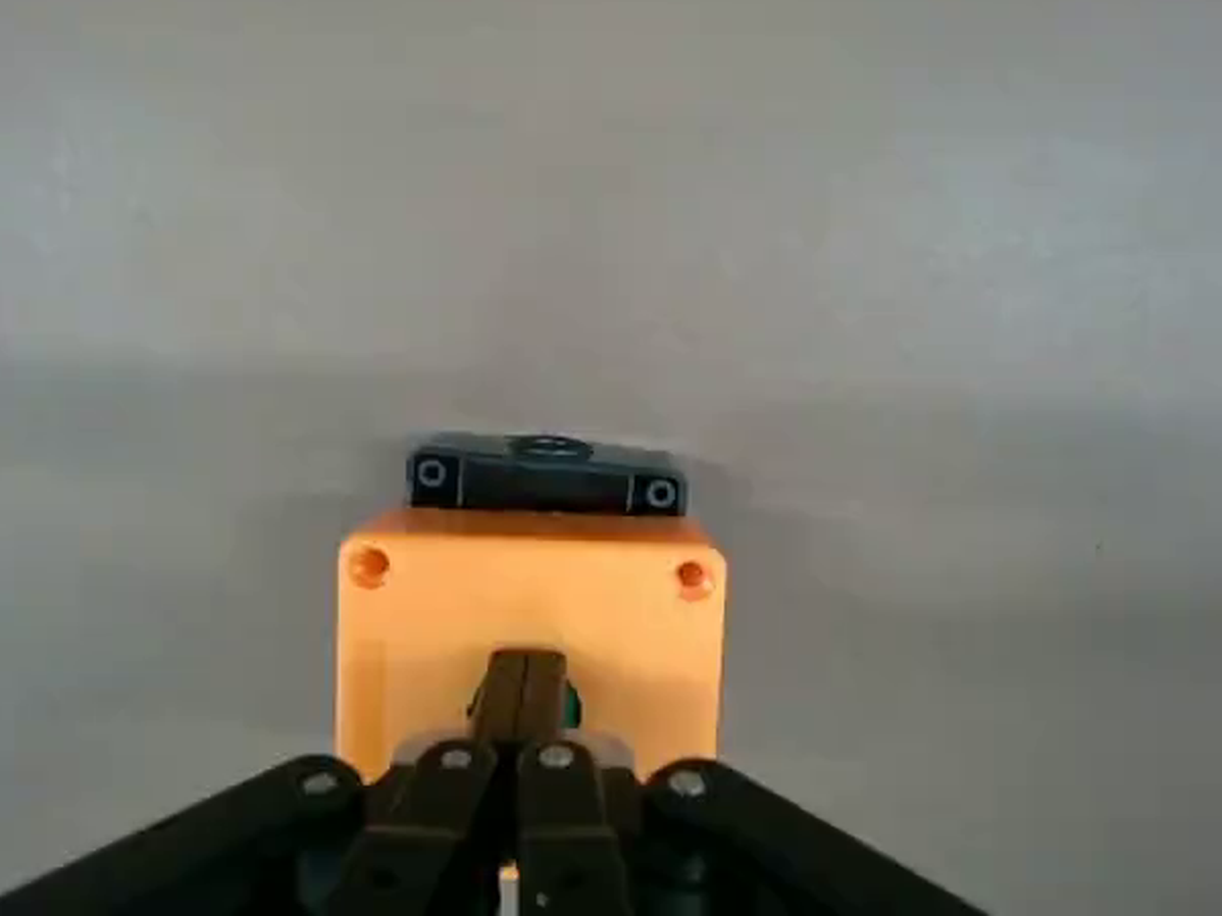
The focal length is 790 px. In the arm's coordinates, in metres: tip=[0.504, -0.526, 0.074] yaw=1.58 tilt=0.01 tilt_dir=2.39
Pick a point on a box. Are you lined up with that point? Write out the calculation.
Box: pixel (529, 590)
Spot straight below the gripper: (546, 581)
Error right in the picture ≈ 0.000 m
Error up in the picture ≈ 0.019 m
Picture right, in the arm's axes = (cos(yaw), sin(yaw)) = (cos(1.58), sin(1.58)) = (-0.009, 1.000)
Picture up, in the arm's axes = (-sin(yaw), cos(yaw)) = (-1.000, -0.009)
Move = error right × picture right + error up × picture up = 0.000 × (-0.009, 1.000) + 0.019 × (-1.000, -0.009) = (-0.019, 0.000) m
Target = tip + move = (0.504, -0.526) + (-0.019, 0.000) = (0.485, -0.526) m
Distance to move = √((-0.019)² + 0.000²) = 0.019 m
Lined up (within 0.02 m)? 0.019 < 0.02, so yes
